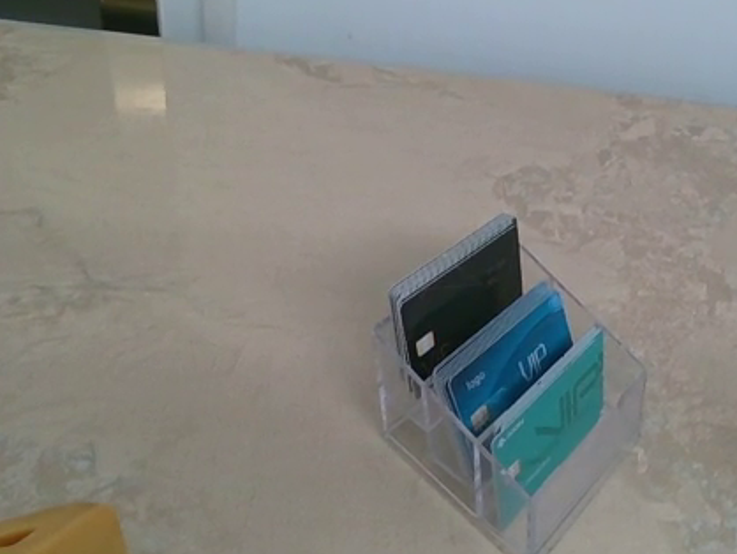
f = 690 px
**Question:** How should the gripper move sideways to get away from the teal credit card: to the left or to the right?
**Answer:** left

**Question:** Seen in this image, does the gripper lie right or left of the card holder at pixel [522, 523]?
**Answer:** left

